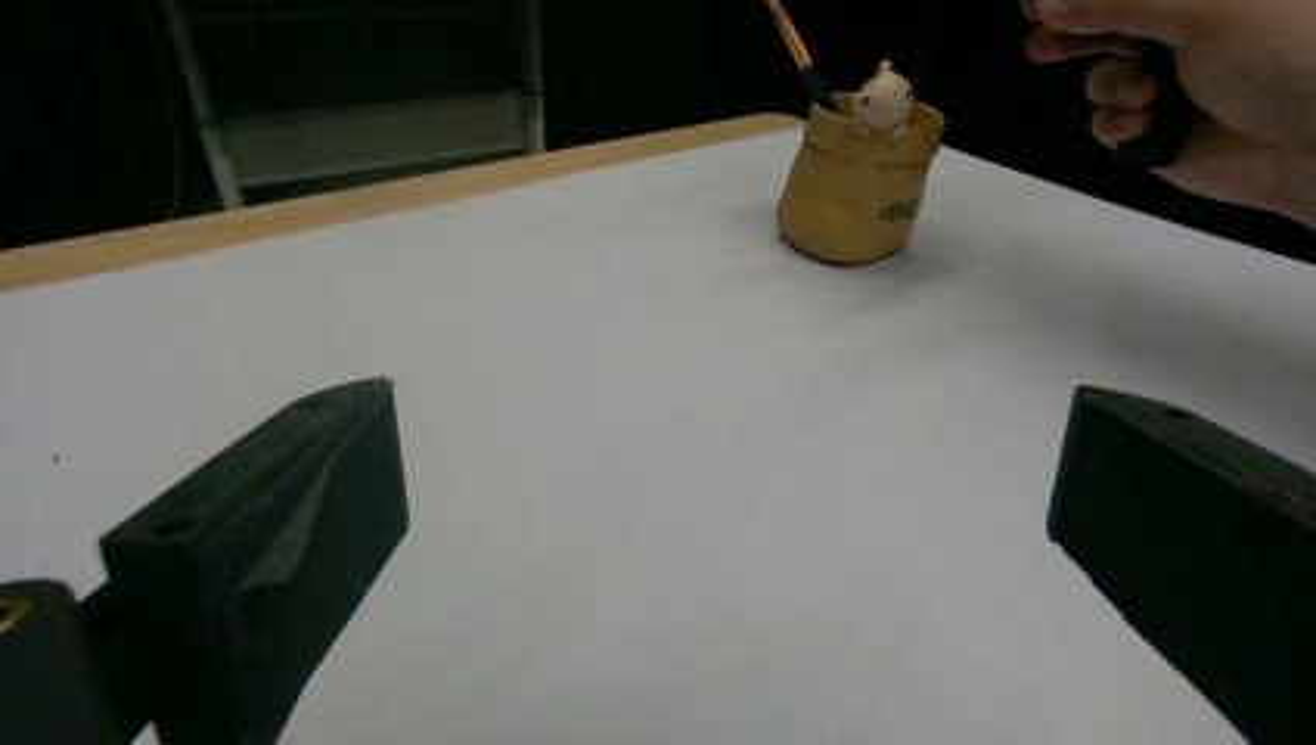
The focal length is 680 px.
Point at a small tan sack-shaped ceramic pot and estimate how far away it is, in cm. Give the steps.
Position in the image: (851, 197)
Edges: (795, 156), (921, 199)
Span in pixels = √((921 − 795)² + (199 − 156)²) = 133 px
Physical span ≈ 7.4 cm
Distance from the camera = focal length × physical span / span in pixels = 680 × 7.4 / 133 = 37.8 cm
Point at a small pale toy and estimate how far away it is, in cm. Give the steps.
Position in the image: (883, 100)
Edges: (880, 128), (889, 60)
Span in pixels = √((889 − 880)² + (128 − 60)²) = 69 px
Physical span ≈ 3.4 cm
Distance from the camera = focal length × physical span / span in pixels = 680 × 3.4 / 69 = 33.5 cm
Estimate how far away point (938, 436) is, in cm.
27.2
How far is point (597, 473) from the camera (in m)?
0.24
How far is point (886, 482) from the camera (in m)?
0.25
